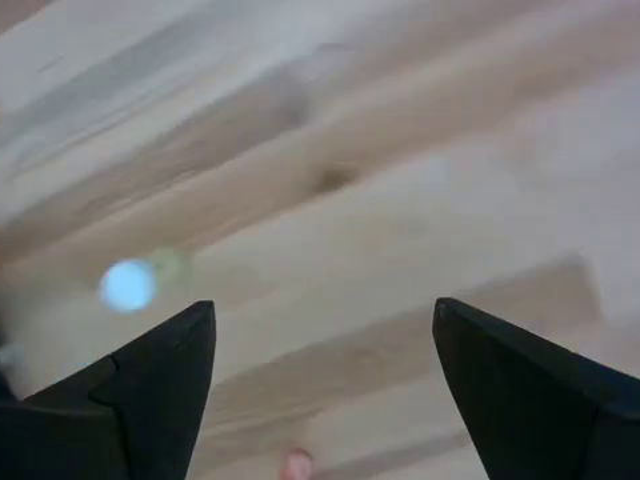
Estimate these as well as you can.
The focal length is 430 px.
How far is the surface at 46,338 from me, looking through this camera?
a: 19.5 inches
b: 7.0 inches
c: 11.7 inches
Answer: c
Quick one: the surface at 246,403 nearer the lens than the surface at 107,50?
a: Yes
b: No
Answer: b
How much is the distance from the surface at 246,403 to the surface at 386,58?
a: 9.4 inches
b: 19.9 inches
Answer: a
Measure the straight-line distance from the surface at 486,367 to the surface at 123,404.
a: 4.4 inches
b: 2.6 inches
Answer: b
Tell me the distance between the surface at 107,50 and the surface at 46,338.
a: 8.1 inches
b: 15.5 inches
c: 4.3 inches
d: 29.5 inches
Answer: a
